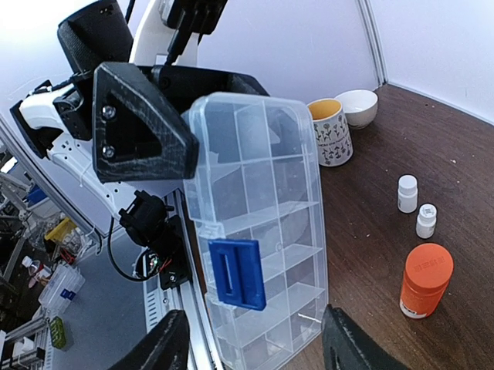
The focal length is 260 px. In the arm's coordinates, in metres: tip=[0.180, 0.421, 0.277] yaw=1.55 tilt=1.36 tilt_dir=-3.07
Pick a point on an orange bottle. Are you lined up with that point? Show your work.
Orange bottle: at (429, 264)
Spot straight below the gripper: (265, 332)
Offset right in the picture ≈ 0.125 m
Offset up in the picture ≈ 0.078 m
Picture right, in the arm's axes = (cos(yaw), sin(yaw)) = (cos(1.55), sin(1.55)) = (0.021, 1.000)
Picture up, in the arm's axes = (-sin(yaw), cos(yaw)) = (-1.000, 0.021)
Move = offset right · picture right + offset up · picture up = 0.125 · (0.021, 1.000) + 0.078 · (-1.000, 0.021) = (-0.075, 0.127) m
New position = tip + move = (0.180, 0.421) + (-0.075, 0.127) = (0.105, 0.548) m
Length of the move = √((-0.075)² + 0.127²) = 0.147 m
Lined up (within 0.02 m)? 0.147 ≥ 0.02, so no
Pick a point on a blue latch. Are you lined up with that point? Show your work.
Blue latch: at (235, 258)
Spot straight below the gripper: (265, 332)
Offset right in the picture ≈ 0.005 m (measured parallel to the ground, though from here the point appears left of the landing spot)
Offset up in the picture ≈ 0.011 m
Picture right, in the arm's axes = (cos(yaw), sin(yaw)) = (cos(1.55), sin(1.55)) = (0.021, 1.000)
Picture up, in the arm's axes = (-sin(yaw), cos(yaw)) = (-1.000, 0.021)
Move = offset right · picture right + offset up · picture up = 0.005 · (0.021, 1.000) + 0.011 · (-1.000, 0.021) = (-0.011, 0.005) m
New position = tip + move = (0.180, 0.421) + (-0.011, 0.005) = (0.169, 0.426) m
Length of the move = √((-0.011)² + 0.005²) = 0.012 m
Lined up (within 0.02 m)? 0.012 < 0.02, so yes
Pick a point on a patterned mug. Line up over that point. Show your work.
Patterned mug: at (335, 148)
Spot straight below the gripper: (265, 332)
Offset right in the picture ≈ 0.094 m
Offset up in the picture ≈ 0.391 m
Picture right, in the arm's axes = (cos(yaw), sin(yaw)) = (cos(1.55), sin(1.55)) = (0.021, 1.000)
Picture up, in the arm's axes = (-sin(yaw), cos(yaw)) = (-1.000, 0.021)
Move = offset right · picture right + offset up · picture up = 0.094 · (0.021, 1.000) + 0.391 · (-1.000, 0.021) = (-0.389, 0.102) m
New position = tip + move = (0.180, 0.421) + (-0.389, 0.102) = (-0.209, 0.523) m
Length of the move = √((-0.389)² + 0.102²) = 0.402 m
Lined up to begin with (within 0.02 m)? 0.402 ≥ 0.02, so no
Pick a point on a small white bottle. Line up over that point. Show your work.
Small white bottle: at (407, 183)
Spot straight below the gripper: (265, 332)
Offset right in the picture ≈ 0.172 m
Offset up in the picture ≈ 0.237 m
Picture right, in the arm's axes = (cos(yaw), sin(yaw)) = (cos(1.55), sin(1.55)) = (0.021, 1.000)
Picture up, in the arm's axes = (-sin(yaw), cos(yaw)) = (-1.000, 0.021)
Move = offset right · picture right + offset up · picture up = 0.172 · (0.021, 1.000) + 0.237 · (-1.000, 0.021) = (-0.233, 0.177) m
New position = tip + move = (0.180, 0.421) + (-0.233, 0.177) = (-0.053, 0.598) m
Length of the move = √((-0.233)² + 0.177²) = 0.293 m
Lined up to begin with (within 0.02 m)? 0.293 ≥ 0.02, so no
